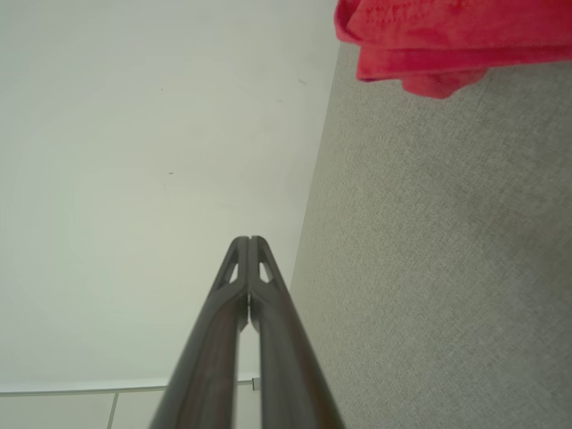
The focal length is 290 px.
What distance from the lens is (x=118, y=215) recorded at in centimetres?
58.8

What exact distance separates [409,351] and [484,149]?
129mm

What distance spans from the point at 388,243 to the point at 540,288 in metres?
0.10

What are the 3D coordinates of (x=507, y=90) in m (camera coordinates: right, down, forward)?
(0.094, -0.053, 0.130)

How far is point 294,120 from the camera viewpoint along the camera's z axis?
540 millimetres

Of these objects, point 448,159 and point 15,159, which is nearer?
point 448,159

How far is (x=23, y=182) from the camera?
1.651 feet

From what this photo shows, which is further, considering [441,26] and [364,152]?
[364,152]

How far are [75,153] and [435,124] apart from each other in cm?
57.0

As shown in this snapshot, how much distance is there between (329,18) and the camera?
1.475ft

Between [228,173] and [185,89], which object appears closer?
[185,89]

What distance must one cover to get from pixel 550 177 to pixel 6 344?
1.16 m

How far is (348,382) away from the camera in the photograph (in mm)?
277

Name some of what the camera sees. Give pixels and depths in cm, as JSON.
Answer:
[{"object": "garment", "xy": [475, 36], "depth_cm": 8.2}]

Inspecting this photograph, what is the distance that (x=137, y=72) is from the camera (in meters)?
0.45

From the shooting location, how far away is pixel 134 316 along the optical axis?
0.78 metres

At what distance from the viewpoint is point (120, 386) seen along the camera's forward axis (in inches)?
34.65

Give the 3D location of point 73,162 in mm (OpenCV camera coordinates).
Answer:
(-394, -96, 505)
